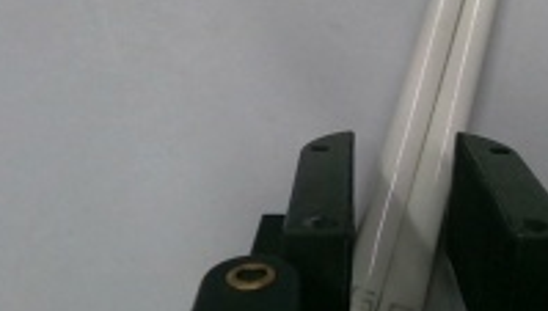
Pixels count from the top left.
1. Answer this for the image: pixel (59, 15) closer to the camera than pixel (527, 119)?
nope
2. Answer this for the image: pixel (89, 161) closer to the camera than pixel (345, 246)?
nope
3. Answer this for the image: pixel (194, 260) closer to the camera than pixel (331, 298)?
nope
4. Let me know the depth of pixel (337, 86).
120 millimeters
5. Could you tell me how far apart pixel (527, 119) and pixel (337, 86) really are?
38 millimeters
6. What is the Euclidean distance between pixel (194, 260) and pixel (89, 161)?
30 millimeters
